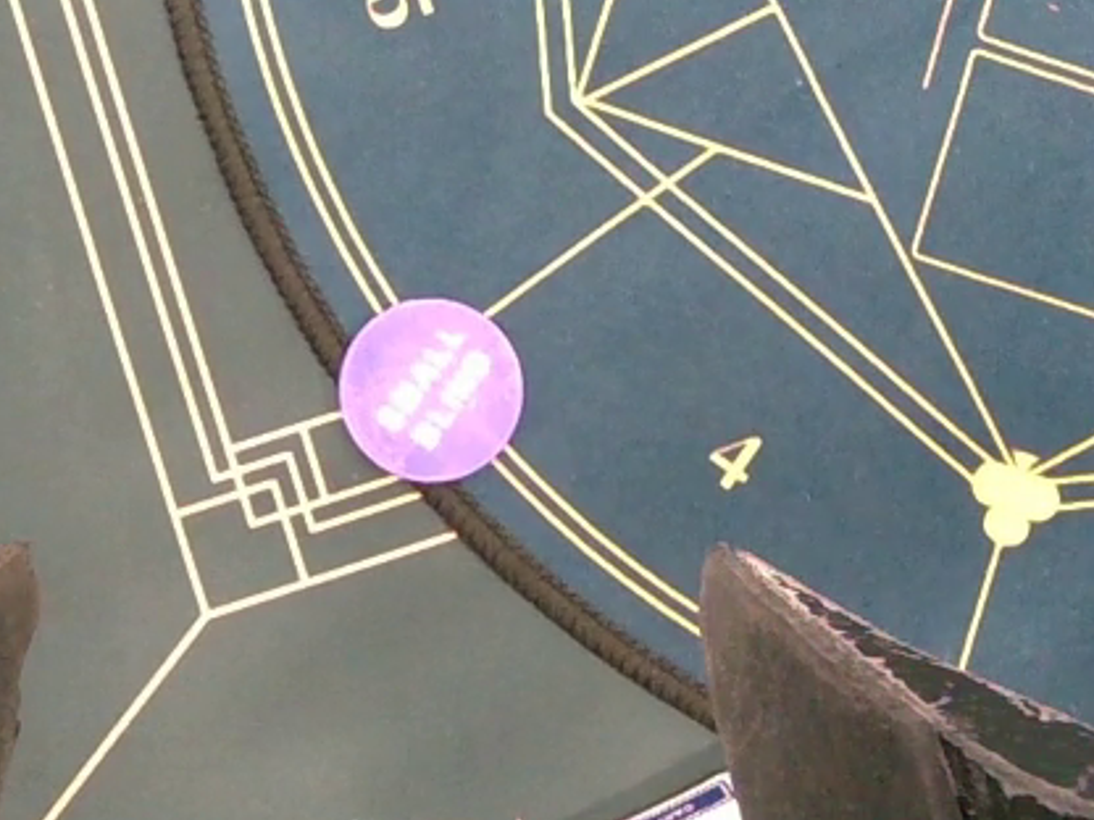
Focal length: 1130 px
Am I right that the disc at 432,390 is wider than 7 cm? Yes or no?

No

